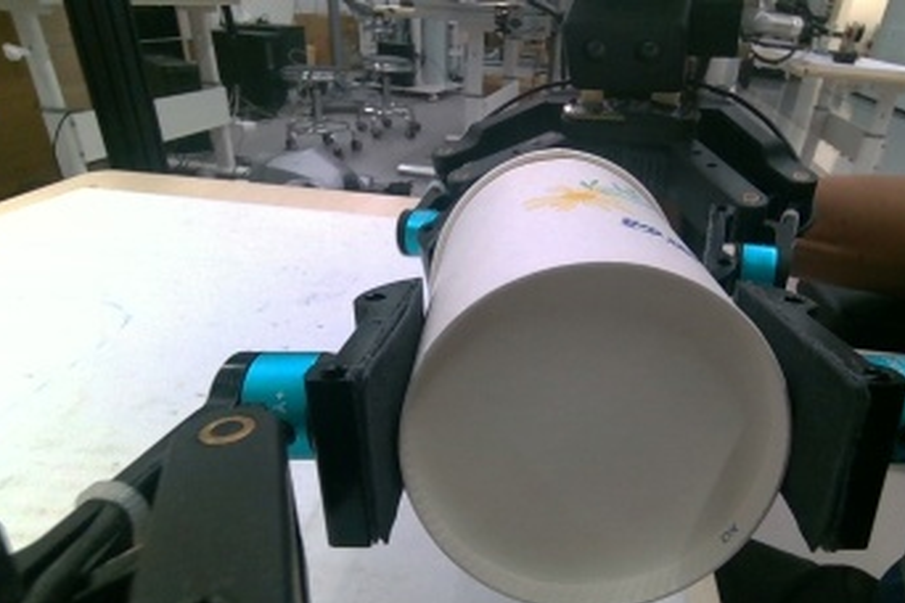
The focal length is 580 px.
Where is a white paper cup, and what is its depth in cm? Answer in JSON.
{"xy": [594, 416], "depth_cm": 7.9}
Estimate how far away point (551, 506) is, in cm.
8.2
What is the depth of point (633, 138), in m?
0.20
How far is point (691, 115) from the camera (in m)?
0.20
